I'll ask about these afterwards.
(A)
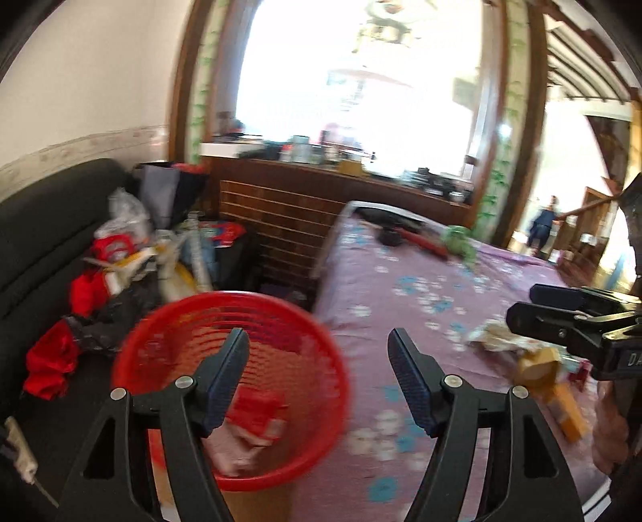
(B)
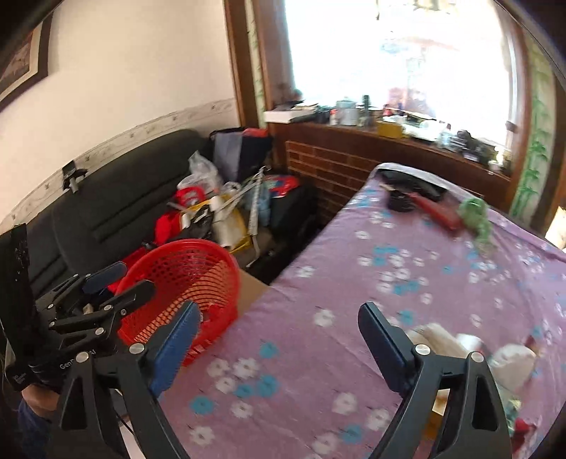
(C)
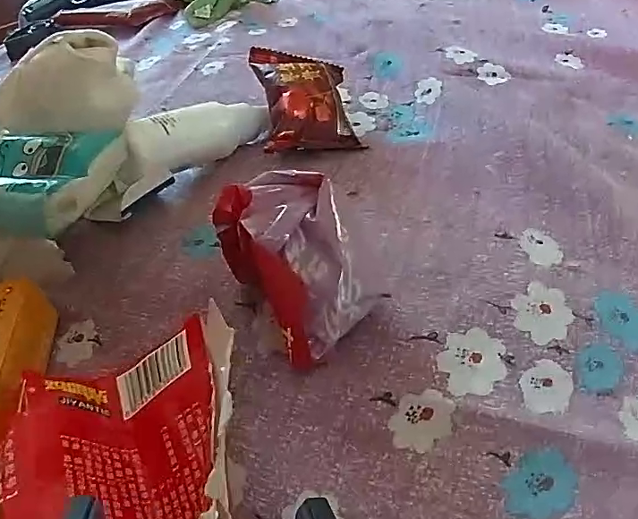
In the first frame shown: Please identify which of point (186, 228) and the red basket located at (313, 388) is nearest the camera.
It's the red basket located at (313, 388).

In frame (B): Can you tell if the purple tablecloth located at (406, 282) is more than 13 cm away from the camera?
yes

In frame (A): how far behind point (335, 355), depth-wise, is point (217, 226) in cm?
Point (217, 226) is 74.5 cm farther back.

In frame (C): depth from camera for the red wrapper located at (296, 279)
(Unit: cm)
Its depth is about 16.0 cm.

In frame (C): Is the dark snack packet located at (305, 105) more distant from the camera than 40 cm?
no

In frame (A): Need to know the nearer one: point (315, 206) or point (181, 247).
Point (181, 247) is closer to the camera.

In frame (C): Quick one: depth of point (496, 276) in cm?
19.5 cm from the camera.

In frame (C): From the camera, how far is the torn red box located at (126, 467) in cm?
13.1 cm.

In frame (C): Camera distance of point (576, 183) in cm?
Depth: 23.2 cm.

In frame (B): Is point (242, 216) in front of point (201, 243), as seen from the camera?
no

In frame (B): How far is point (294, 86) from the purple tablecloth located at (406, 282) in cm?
Roughly 122.4 cm.

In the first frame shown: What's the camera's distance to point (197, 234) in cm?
Somewhere near 87.9 cm.

